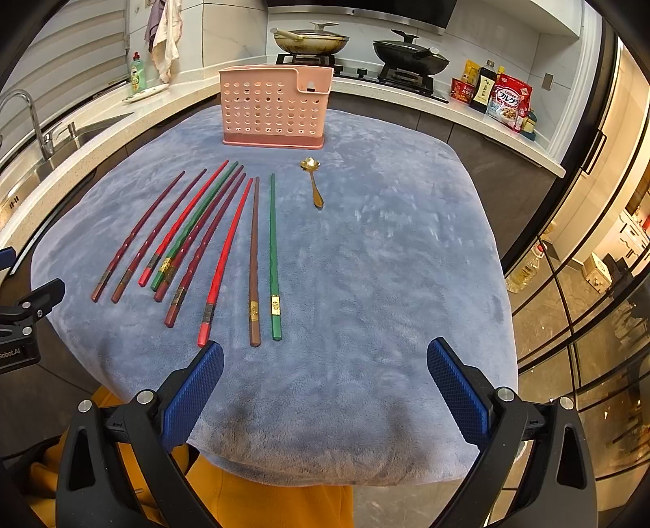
Prompt: What is the distance between the camera and point (210, 233), in centimetres? Tell me briefly.
Response: Depth: 25 centimeters.

Prompt: Which one is more in the foreground, point (382, 234) or point (369, 178)? Tell me briefly.
Response: Point (382, 234), I think.

Prompt: Determine whether point (262, 87) is positioned at a distance of less than 19 centimeters from the camera. Answer yes or no.
Response: no

Prompt: As seen in the photo, which lies farther from the camera: point (280, 110) or point (398, 430)? Answer in a sentence.
Response: I think point (280, 110).

Prompt: what depth is point (495, 90) at
Answer in centimetres. Answer in a sentence.
Response: The camera is 69 centimeters from point (495, 90).

Prompt: So how far is point (262, 87) from point (495, 90), in centimetres? Tell me briefly.
Response: Around 106 centimeters.

Prompt: what's the real distance point (398, 430) to point (382, 234)
Answer in centimetres. Tell me briefly.
Response: Just about 21 centimeters.

